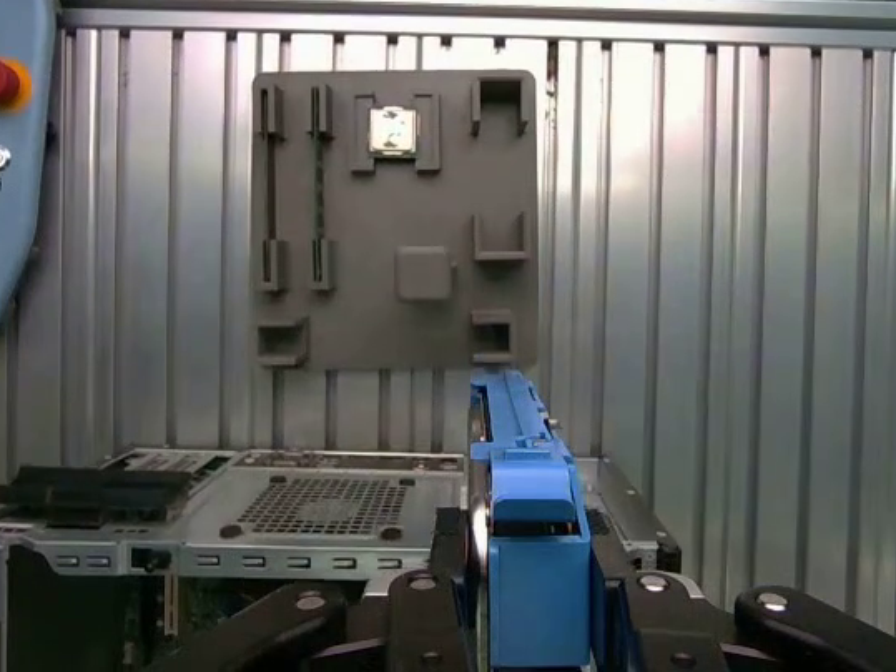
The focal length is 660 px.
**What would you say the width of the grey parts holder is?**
20.5 centimeters

